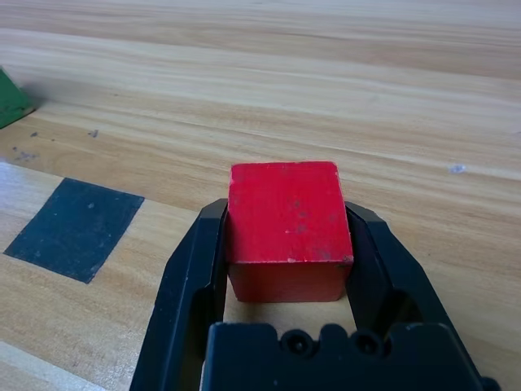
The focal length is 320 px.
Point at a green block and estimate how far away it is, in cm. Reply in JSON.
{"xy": [15, 103], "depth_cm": 22.6}
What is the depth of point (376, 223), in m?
0.104
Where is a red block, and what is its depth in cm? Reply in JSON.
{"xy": [288, 239], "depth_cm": 10.5}
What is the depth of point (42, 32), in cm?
33.4
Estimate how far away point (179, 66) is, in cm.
25.4
